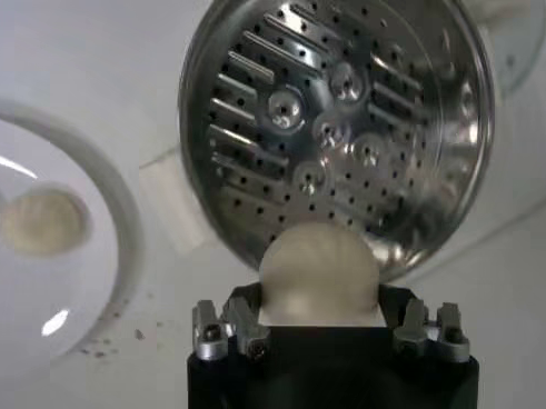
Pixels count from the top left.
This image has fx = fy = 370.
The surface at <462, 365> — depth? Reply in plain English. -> Approximately 5.4 inches.
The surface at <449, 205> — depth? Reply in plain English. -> Approximately 13.7 inches.
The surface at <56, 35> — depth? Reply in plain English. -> Approximately 17.3 inches.
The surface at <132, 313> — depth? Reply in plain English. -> Approximately 20.7 inches.
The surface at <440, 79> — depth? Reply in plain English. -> Approximately 13.9 inches.
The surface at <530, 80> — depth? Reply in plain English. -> Approximately 22.3 inches.
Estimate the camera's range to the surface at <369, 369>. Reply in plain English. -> Roughly 5.3 inches from the viewpoint.
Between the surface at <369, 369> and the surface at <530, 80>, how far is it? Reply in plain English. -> Straight line: 25.2 inches.
